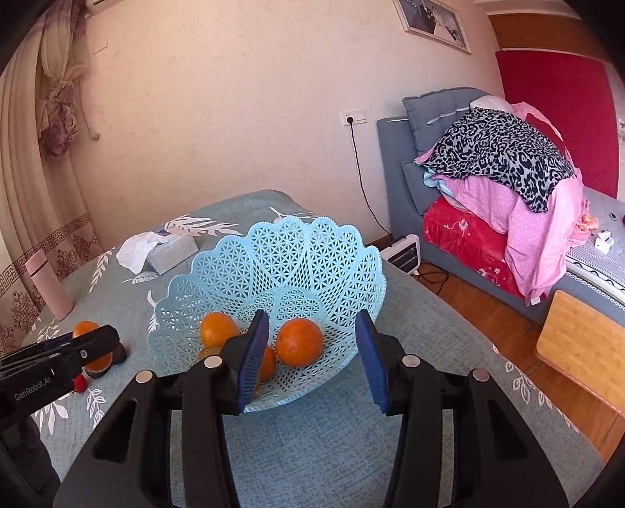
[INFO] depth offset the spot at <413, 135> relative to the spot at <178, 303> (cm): 104.4
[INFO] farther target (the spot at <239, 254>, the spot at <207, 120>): spot at <207, 120>
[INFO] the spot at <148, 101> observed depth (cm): 76.1
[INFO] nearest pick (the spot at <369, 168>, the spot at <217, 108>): spot at <217, 108>
